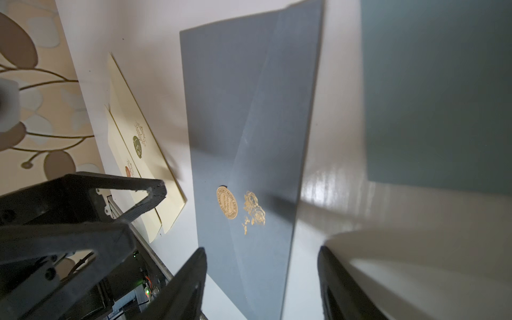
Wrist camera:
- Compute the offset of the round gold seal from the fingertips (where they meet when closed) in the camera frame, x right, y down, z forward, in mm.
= -26, -19, 44
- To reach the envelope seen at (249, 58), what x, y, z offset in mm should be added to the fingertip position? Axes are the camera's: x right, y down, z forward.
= -6, -98, -2
